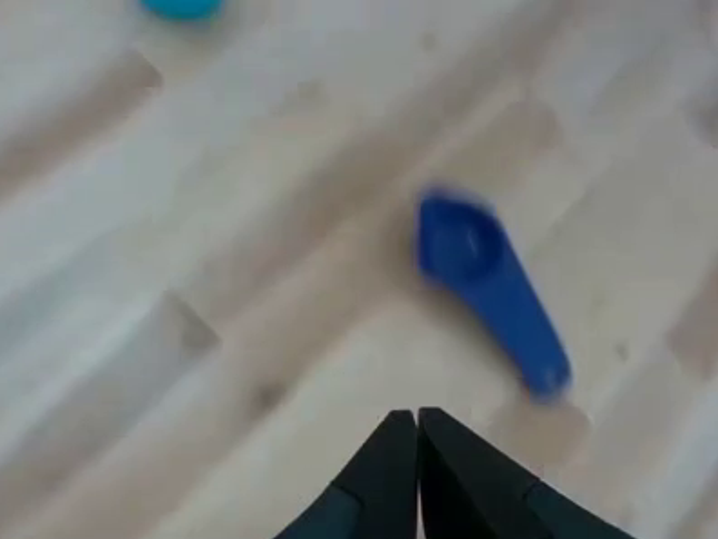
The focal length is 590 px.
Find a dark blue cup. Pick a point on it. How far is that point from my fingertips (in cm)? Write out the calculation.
Where the fingertips would meet: at (414, 435), depth ≈ 11.0 cm
Dark blue cup: at (488, 311), depth ≈ 32.3 cm
Ahead = object depth − fingertip depth = 32.3 − 11.0 = 21.3 cm
Right of the fingertips ≈ 6.0 cm
Down from the fingertips ≈ -3.1 cm
Total distance = √(ahead² + right² + down²) = √(21.3² + 6.0² + (-3.1)²) = 22.3 cm
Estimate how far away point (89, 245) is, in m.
0.300
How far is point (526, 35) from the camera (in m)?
0.420
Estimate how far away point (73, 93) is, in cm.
32.1
